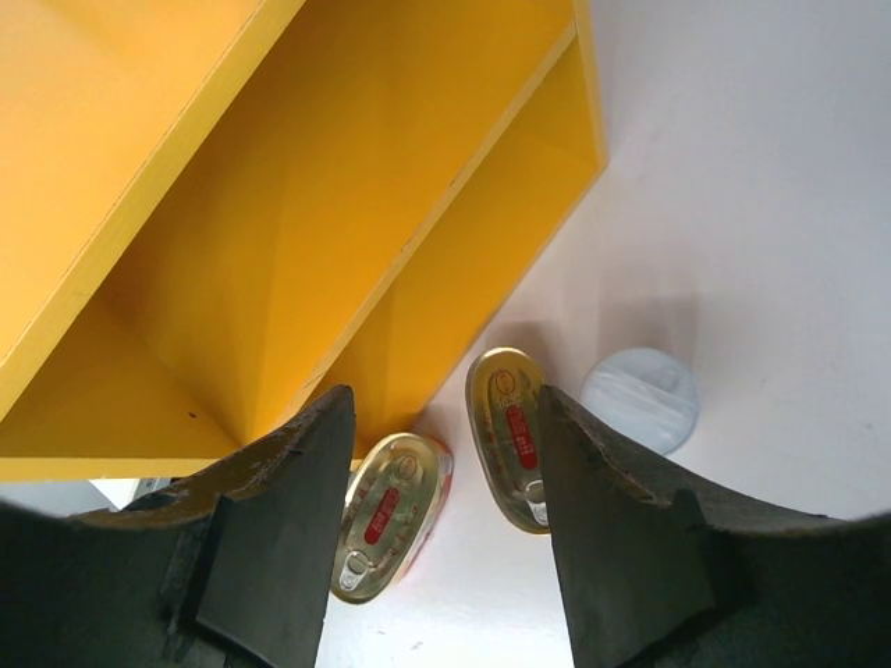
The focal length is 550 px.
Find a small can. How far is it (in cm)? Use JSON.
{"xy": [397, 493], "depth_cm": 44.7}
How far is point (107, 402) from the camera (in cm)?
27.3
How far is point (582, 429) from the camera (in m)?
0.108
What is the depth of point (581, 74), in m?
0.360
